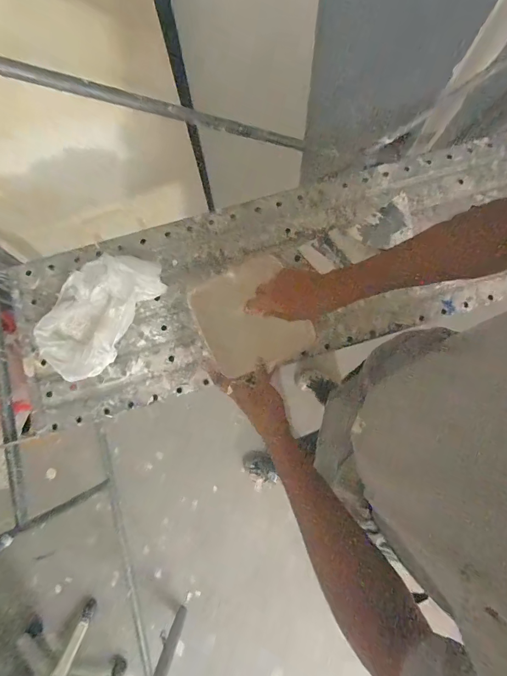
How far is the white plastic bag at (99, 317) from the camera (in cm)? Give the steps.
Edges: (155, 262), (67, 382)
True size ≈ 30.1 cm
Apparent size = √((155 - 67)² + (382 - 262)²) = 149 px
Focal length ≈ 350 px
Distance from the camera = focal length · true size / apparent size = 350 · 30.1 / 149 = 70.7 cm
